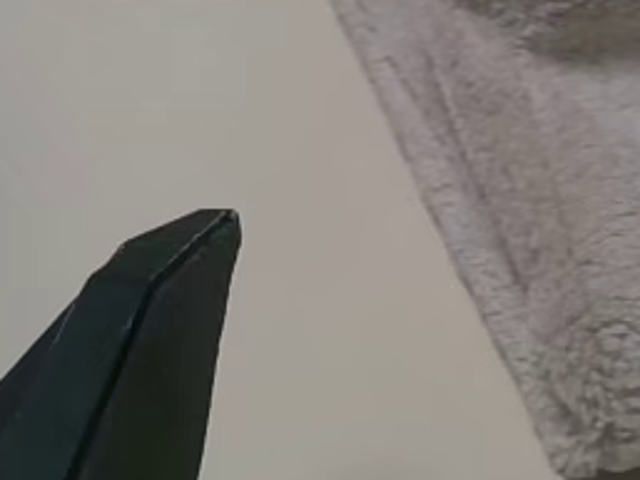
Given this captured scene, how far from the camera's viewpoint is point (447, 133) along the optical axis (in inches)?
8.65

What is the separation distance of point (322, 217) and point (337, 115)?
0.109ft

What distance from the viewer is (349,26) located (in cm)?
25.1

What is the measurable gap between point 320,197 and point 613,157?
63 millimetres

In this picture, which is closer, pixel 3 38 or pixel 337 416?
pixel 337 416

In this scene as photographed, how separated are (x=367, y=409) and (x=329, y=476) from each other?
0.015 metres

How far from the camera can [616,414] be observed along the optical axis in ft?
0.515

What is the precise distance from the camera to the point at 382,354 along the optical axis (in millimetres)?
186

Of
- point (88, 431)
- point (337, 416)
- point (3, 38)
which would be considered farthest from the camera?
point (3, 38)

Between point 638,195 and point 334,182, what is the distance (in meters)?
0.067

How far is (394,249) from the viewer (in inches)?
7.98

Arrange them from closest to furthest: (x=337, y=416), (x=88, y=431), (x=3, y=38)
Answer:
(x=88, y=431)
(x=337, y=416)
(x=3, y=38)

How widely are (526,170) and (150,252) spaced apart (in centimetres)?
10.5

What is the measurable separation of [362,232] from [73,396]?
0.125 metres

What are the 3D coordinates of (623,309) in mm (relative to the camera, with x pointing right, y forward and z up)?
(51, 160, -12)

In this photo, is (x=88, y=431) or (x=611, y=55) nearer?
(x=88, y=431)

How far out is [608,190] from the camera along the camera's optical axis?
0.591ft

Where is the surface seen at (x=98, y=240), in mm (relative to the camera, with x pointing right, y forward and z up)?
(-45, 204, 0)

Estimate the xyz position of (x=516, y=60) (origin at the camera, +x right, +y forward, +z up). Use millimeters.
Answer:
(43, 207, 39)

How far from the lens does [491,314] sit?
18.9cm

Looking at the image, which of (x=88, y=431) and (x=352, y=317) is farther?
(x=352, y=317)

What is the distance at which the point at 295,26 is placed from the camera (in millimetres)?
254

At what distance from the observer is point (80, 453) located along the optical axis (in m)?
0.080
